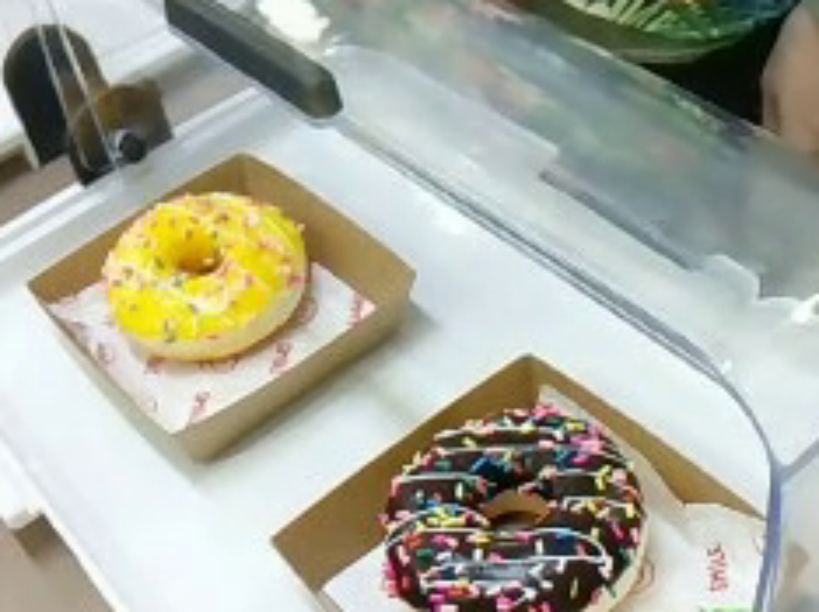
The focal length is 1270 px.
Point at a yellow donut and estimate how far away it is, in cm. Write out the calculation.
Pixel: (211, 271)
Edges: (103, 276), (306, 276)
Size in pixels = 306 - 103 = 203 px
Actual size: about 9.4 cm
Depth = focal length * actual size / size in pixels = 1270 * 9.4 / 203 = 58.8 cm
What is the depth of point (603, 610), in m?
0.413
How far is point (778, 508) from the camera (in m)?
0.301
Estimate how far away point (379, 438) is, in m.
0.518
